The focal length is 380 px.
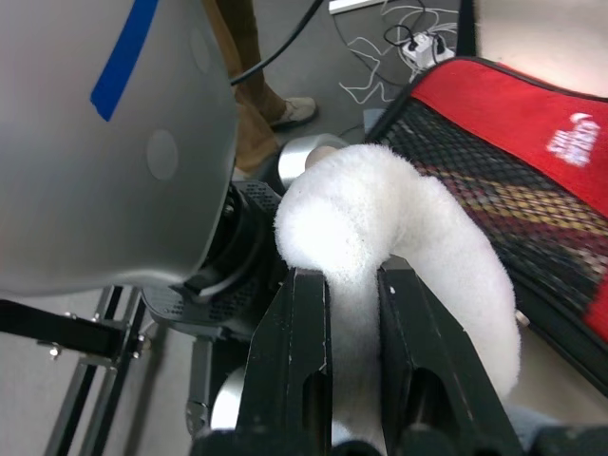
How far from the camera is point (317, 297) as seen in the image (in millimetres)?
75

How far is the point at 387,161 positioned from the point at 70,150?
0.099 meters

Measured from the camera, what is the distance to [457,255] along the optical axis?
10.2cm

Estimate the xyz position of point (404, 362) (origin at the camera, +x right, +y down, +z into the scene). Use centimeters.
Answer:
(1.8, 2.3, 6.4)

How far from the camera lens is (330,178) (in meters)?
0.093

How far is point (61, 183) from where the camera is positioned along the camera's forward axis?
119mm

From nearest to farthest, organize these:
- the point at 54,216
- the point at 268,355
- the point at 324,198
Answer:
the point at 268,355 → the point at 324,198 → the point at 54,216

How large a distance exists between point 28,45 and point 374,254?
112 mm

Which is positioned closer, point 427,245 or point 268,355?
point 268,355

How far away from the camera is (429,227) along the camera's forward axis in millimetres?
104

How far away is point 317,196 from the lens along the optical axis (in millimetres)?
89

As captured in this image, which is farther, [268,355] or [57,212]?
[57,212]

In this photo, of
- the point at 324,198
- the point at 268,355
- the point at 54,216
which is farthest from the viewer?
the point at 54,216

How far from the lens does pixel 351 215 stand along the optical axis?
0.283 ft

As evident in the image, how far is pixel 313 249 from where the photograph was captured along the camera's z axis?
0.278 feet

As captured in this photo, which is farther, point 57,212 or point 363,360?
point 57,212

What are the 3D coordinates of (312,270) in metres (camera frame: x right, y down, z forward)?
(0.003, 0.010, 0.084)

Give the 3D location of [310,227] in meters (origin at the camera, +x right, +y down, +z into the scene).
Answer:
(0.002, 0.000, 0.086)

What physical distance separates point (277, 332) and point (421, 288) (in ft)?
0.106

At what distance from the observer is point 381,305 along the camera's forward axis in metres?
0.081

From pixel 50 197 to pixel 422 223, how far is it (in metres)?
0.114

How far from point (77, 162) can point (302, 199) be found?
0.081 m

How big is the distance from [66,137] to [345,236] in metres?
0.095
